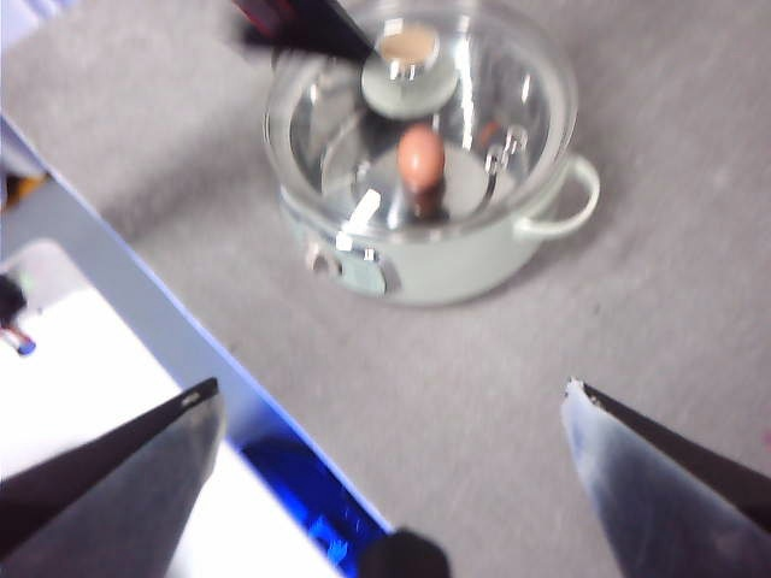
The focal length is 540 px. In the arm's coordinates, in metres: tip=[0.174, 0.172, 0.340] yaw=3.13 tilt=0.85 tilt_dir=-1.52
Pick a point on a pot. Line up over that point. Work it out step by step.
Pot: at (446, 271)
Spot straight below the gripper: (418, 512)
Error right in the picture: about 0.024 m
Error up in the picture: about 0.161 m
Picture right, in the arm's axes = (cos(yaw), sin(yaw)) = (cos(3.13), sin(3.13)) = (-1.000, 0.012)
Picture up, in the arm's axes = (-sin(yaw), cos(yaw)) = (-0.012, -1.000)
Move = error right * picture right + error up * picture up = 0.024 * (-1.000, 0.012) + 0.161 * (-0.012, -1.000) = (-0.026, -0.161) m
Target = tip + move = (0.174, 0.172) + (-0.026, -0.161) = (0.148, 0.011) m
Distance to move = sqrt((-0.026)^2 + (-0.161)^2) = 0.163 m
Lined up to begin with (within 0.02 m)? 0.163 >= 0.02, so no
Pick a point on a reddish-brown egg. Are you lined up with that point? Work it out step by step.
Reddish-brown egg: at (421, 158)
Spot straight below the gripper: (418, 512)
Error right in the picture: about 0.005 m
Error up in the picture: about 0.268 m
Picture right, in the arm's axes = (cos(yaw), sin(yaw)) = (cos(3.13), sin(3.13)) = (-1.000, 0.012)
Picture up, in the arm's axes = (-sin(yaw), cos(yaw)) = (-0.012, -1.000)
Move = error right * picture right + error up * picture up = 0.005 * (-1.000, 0.012) + 0.268 * (-0.012, -1.000) = (-0.008, -0.268) m
Target = tip + move = (0.174, 0.172) + (-0.008, -0.268) = (0.166, -0.096) m
Distance to move = sqrt((-0.008)^2 + (-0.268)^2) = 0.268 m
Lined up (within 0.02 m)? 0.268 >= 0.02, so no
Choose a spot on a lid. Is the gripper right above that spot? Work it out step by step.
Lid: at (506, 72)
Spot straight below the gripper: (418, 512)
Error right in the picture: about 0.076 m
Error up in the picture: about 0.323 m
Picture right, in the arm's axes = (cos(yaw), sin(yaw)) = (cos(3.13), sin(3.13)) = (-1.000, 0.012)
Picture up, in the arm's axes = (-sin(yaw), cos(yaw)) = (-0.012, -1.000)
Move = error right * picture right + error up * picture up = 0.076 * (-1.000, 0.012) + 0.323 * (-0.012, -1.000) = (-0.080, -0.322) m
Target = tip + move = (0.174, 0.172) + (-0.080, -0.322) = (0.094, -0.150) m
Distance to move = sqrt((-0.080)^2 + (-0.322)^2) = 0.332 m
Lined up (within 0.02 m)? 0.332 >= 0.02, so no
